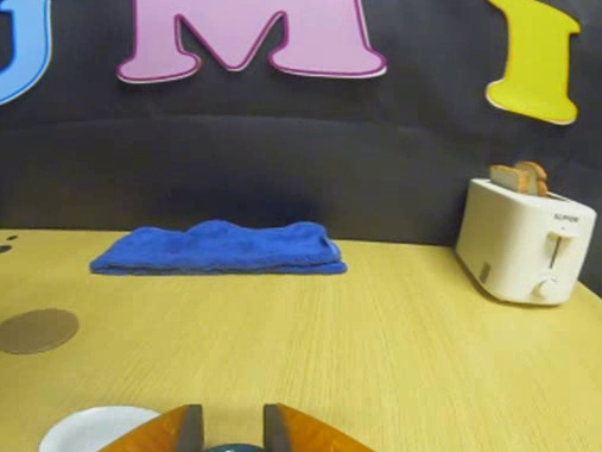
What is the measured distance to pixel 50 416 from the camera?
199 millimetres

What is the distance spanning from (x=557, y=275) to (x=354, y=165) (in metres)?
0.330

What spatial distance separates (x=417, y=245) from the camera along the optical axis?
2.029ft

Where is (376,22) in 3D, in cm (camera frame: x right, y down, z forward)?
(12.0, -32.6, 45.8)

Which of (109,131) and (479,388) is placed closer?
(479,388)

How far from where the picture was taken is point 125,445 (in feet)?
0.296

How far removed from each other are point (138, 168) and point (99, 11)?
299 mm

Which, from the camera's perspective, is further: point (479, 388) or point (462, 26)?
point (462, 26)

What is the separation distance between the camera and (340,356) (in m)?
0.322

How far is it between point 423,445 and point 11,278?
0.539 meters

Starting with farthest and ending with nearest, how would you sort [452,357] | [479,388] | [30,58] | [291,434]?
[30,58]
[452,357]
[479,388]
[291,434]

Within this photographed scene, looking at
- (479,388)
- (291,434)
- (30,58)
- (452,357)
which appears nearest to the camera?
(291,434)

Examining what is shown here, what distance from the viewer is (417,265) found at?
54.0 centimetres

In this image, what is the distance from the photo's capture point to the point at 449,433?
223mm

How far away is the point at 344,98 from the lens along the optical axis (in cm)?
50.7

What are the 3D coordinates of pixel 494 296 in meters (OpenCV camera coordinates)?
(0.257, 0.093, 0.445)

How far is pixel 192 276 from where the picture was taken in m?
0.468

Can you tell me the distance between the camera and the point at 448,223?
0.597 m

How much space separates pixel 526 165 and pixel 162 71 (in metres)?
0.535

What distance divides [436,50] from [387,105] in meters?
0.126

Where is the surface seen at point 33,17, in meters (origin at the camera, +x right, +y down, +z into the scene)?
(-0.391, -0.406, 0.408)

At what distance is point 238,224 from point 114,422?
1.449 ft

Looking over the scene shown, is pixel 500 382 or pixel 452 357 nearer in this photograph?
pixel 500 382
